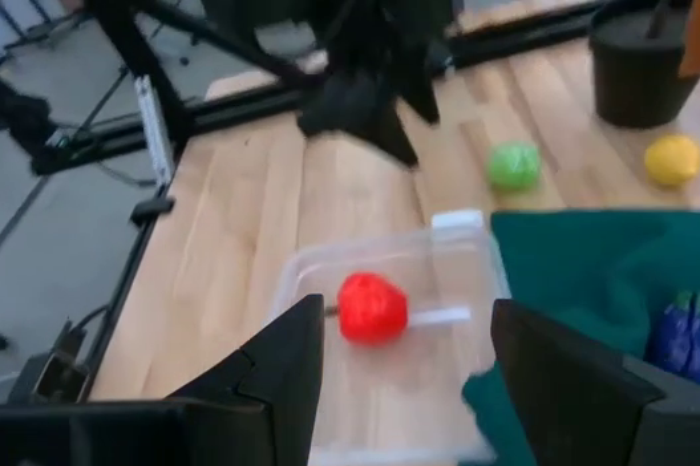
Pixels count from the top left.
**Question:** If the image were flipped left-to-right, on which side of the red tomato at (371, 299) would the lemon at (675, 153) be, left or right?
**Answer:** left

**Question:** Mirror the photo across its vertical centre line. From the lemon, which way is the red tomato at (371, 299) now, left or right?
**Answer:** right

